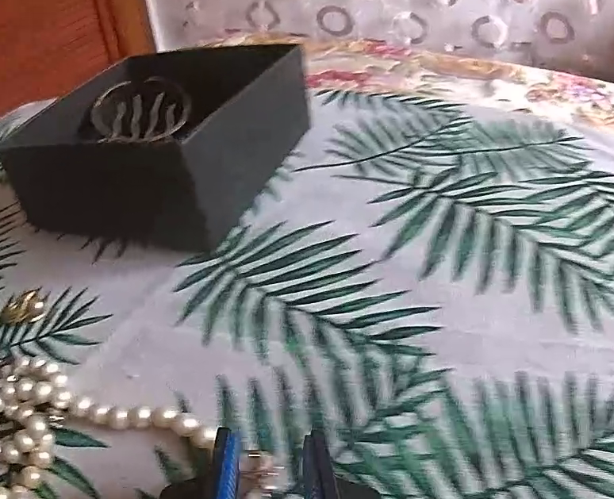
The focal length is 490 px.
Let me know the depth of point column 363, row 315.
about 0.176 metres
Out of point column 67, row 328 and point column 1, row 394, which is closer in?
point column 1, row 394
Point column 458, row 279 is how far from the camera?
about 0.187 metres
Tell me which of point column 21, row 378 and point column 240, row 53 sits nearer to the lens.
point column 21, row 378
Depth estimate for point column 498, row 79, please.
about 1.156 metres
